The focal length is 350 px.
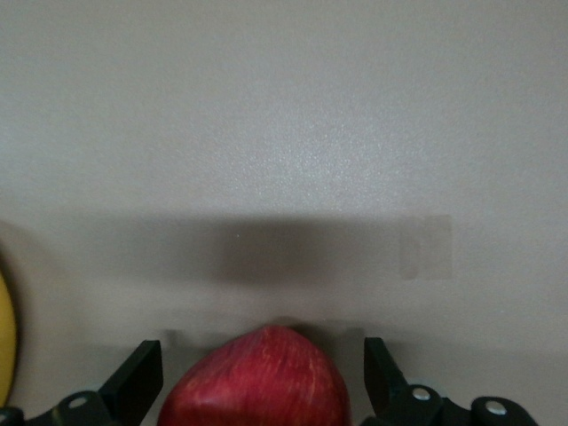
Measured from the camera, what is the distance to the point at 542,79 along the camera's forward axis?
15.1cm

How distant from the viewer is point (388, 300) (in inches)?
6.24

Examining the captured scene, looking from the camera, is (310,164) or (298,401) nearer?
(298,401)

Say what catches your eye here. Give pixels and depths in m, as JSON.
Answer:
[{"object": "apple", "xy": [257, 377], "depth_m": 0.118}]

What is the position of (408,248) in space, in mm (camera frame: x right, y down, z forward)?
(56, 14, 157)

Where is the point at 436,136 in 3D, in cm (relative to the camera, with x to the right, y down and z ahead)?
(6.7, -3.6, 15.4)

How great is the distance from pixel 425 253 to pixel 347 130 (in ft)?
0.217

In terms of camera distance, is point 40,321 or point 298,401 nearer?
point 298,401

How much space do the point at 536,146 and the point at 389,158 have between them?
0.066 meters

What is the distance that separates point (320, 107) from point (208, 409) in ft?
0.418

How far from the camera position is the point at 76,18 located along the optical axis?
0.156 metres

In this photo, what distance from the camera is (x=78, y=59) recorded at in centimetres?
15.7

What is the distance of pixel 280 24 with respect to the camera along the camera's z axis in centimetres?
15.3

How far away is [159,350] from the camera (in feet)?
0.483

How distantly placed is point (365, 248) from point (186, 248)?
0.271 feet

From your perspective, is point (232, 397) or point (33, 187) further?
point (33, 187)

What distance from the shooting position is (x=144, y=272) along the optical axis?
6.35 inches

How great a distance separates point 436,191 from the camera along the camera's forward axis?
155 millimetres
